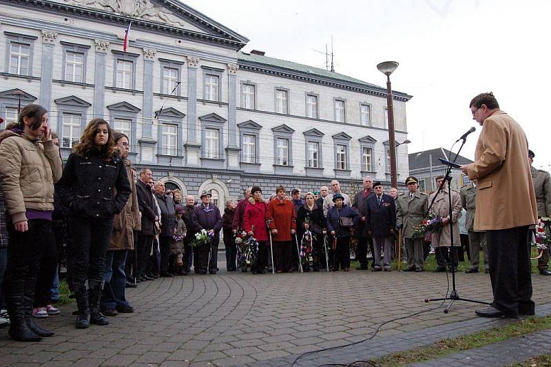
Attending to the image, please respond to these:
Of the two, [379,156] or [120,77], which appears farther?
[379,156]

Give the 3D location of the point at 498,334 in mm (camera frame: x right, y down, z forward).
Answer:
(1985, 1337, 4066)

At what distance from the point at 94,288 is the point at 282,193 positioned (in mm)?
7212

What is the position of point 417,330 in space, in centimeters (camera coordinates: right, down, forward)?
(133, 137, 427)

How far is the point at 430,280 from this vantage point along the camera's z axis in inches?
332

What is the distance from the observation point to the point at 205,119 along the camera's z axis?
35.8 m

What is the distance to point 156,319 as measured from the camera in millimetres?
5078

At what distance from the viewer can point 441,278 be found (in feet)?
28.7

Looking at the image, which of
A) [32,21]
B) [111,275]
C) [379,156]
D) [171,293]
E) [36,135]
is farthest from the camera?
[379,156]

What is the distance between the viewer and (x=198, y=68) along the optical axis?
35938mm

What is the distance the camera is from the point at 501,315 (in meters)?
4.77

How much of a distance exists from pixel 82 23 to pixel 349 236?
2820 cm

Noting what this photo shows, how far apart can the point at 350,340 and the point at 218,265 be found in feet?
38.6

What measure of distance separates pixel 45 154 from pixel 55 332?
5.86ft

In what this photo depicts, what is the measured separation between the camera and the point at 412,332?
4.18 meters

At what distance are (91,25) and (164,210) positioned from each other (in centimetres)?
2651

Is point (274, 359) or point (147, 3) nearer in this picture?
point (274, 359)

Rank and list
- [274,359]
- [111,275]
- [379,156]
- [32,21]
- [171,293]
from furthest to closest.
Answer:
1. [379,156]
2. [32,21]
3. [171,293]
4. [111,275]
5. [274,359]

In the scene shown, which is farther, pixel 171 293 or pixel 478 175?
pixel 171 293

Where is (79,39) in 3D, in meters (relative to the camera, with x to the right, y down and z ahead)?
(-13.51, -9.90, 31.56)

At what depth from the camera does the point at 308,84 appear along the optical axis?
140 feet

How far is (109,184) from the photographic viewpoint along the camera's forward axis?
504 centimetres

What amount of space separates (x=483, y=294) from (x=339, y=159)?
124ft
